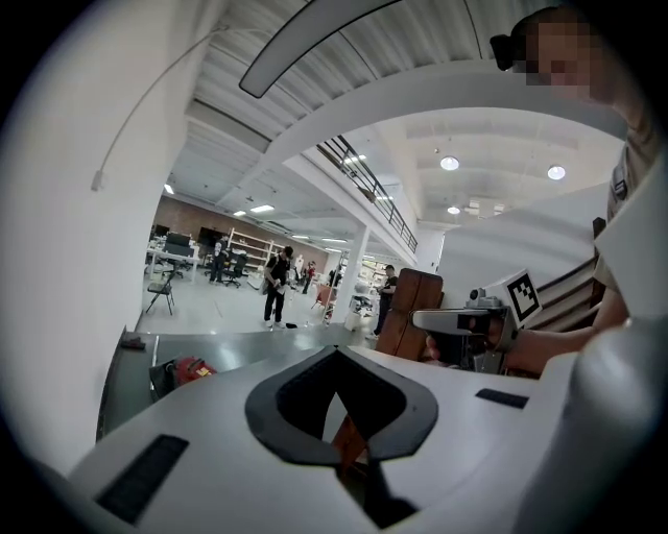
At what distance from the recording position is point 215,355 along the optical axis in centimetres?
135.7

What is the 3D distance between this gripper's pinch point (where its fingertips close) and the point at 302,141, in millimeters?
1873

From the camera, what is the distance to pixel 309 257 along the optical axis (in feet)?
22.737

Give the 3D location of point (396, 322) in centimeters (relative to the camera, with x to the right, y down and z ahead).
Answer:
(23.0, 19.4, 53.5)

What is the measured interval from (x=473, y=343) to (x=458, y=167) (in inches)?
269.45

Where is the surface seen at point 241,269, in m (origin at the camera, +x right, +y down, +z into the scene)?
(-3.234, 0.003, 5.149)

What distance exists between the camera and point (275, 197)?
384.4 centimetres

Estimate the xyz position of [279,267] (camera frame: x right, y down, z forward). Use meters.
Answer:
(-1.012, -0.038, 2.889)

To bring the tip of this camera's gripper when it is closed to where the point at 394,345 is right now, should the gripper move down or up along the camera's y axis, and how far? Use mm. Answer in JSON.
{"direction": "down", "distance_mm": 230}

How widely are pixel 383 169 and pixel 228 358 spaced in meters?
6.250

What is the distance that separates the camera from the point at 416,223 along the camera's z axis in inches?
297.21

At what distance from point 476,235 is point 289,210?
15.429 feet

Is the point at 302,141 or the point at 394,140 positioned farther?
the point at 394,140

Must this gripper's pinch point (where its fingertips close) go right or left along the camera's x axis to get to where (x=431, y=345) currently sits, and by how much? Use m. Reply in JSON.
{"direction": "right", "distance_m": 0.144}

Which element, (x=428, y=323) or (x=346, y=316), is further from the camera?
(x=346, y=316)

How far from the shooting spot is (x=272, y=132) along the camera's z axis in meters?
1.529

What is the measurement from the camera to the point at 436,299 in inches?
19.69

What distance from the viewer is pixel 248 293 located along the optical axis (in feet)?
15.772

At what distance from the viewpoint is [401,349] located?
52.2 centimetres

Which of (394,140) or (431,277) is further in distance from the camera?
(394,140)

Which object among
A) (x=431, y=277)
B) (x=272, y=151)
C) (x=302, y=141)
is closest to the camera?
(x=431, y=277)

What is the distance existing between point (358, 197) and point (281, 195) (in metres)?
1.995

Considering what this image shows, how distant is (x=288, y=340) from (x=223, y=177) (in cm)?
383.2

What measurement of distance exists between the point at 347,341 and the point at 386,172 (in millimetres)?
5446

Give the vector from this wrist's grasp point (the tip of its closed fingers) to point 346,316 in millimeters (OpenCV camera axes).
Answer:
(319, 1122, 3719)

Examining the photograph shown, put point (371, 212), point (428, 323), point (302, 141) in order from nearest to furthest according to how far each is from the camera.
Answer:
point (428, 323) → point (302, 141) → point (371, 212)

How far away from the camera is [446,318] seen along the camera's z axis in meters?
0.180
